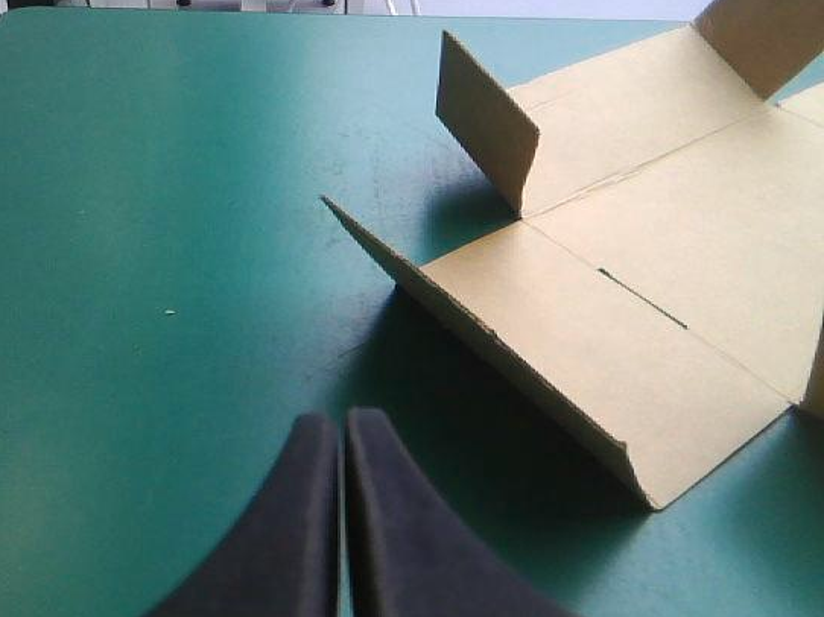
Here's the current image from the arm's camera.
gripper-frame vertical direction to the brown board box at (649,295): down
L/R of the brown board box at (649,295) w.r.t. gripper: right
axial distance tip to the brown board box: 0.28 m
